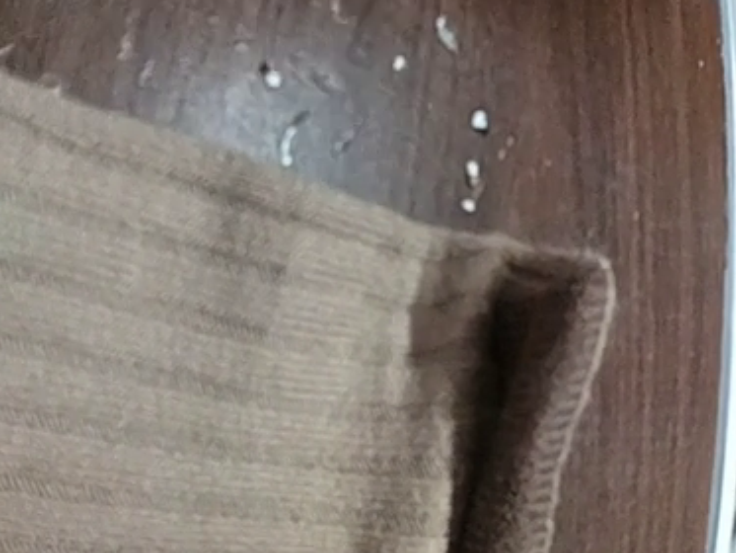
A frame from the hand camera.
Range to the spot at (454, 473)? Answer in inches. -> 3.5in
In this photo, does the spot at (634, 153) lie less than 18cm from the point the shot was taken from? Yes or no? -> yes
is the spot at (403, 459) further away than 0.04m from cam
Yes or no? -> yes
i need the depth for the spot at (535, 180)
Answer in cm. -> 11.1cm
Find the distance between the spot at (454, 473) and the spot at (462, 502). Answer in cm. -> 0.5cm
